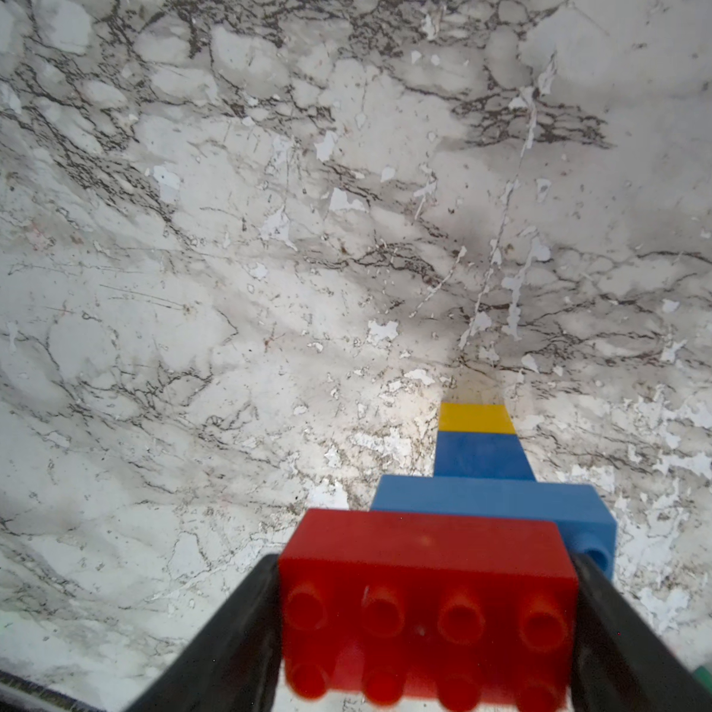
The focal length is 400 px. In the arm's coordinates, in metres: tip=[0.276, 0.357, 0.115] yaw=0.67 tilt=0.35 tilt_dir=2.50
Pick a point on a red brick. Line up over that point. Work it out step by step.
Red brick: at (426, 555)
Going straight down, the gripper lands at: (415, 581)
Error right in the picture ~ 0.004 m
Error up in the picture ~ 0.016 m
Picture right, in the arm's axes = (cos(yaw), sin(yaw)) = (cos(0.67), sin(0.67)) = (0.784, 0.621)
Picture up, in the arm's axes = (-sin(yaw), cos(yaw)) = (-0.621, 0.784)
Move = error right * picture right + error up * picture up = 0.004 * (0.784, 0.621) + 0.016 * (-0.621, 0.784) = (-0.007, 0.015) m
Goal = tip + move = (0.276, 0.357) + (-0.007, 0.015) = (0.269, 0.372) m
Distance to move = sqrt((-0.007)**2 + 0.015**2) = 0.017 m
Already lined up (within 0.02 m)? 0.017 < 0.02, so yes
